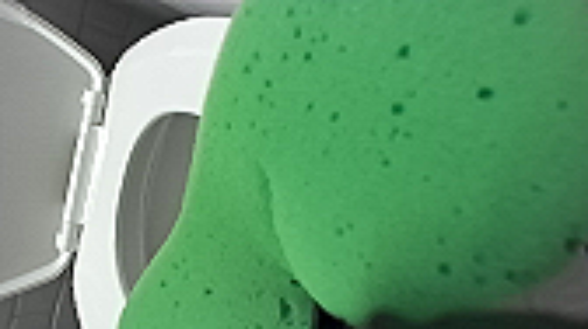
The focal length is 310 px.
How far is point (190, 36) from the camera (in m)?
0.287
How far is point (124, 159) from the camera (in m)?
0.350
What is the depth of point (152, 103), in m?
0.322
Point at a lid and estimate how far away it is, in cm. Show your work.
Location: (50, 78)
Edges: (52, 29), (52, 278)
Size in the image = 278 - 29 = 249 px
Physical size ~ 30.3 cm
Distance = focal length * physical size / size in the image = 310 * 30.3 / 249 = 37.7 cm
